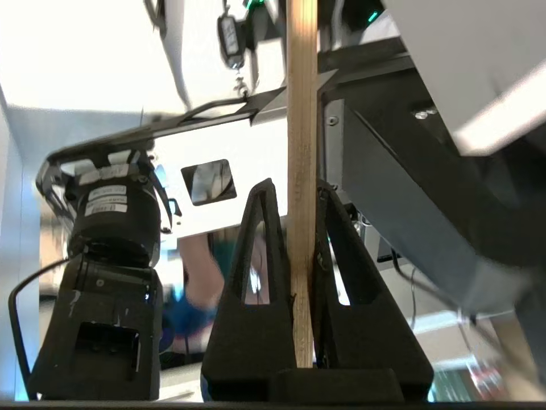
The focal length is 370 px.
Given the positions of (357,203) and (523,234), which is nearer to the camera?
(523,234)

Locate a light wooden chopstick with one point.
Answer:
(302,143)

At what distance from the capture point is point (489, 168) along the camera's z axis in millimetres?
280

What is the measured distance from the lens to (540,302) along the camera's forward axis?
226 millimetres

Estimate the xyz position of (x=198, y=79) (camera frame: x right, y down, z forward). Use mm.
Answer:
(-161, -266, 769)

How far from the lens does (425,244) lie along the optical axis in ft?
0.97

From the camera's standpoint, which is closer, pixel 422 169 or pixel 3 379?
pixel 422 169

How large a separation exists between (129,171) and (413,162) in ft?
0.88

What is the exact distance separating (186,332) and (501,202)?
1297mm

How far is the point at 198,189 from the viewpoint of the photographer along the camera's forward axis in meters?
0.41

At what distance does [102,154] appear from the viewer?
363 millimetres

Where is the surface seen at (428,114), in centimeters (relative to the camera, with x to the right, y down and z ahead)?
(13.9, -8.2, 33.7)

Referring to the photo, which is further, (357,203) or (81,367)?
(357,203)

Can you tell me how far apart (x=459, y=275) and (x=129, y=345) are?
0.25 metres

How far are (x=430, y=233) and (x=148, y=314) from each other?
0.766 feet

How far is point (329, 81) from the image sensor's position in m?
0.40

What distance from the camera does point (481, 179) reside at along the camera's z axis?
0.27 metres

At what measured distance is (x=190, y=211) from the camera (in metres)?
0.43
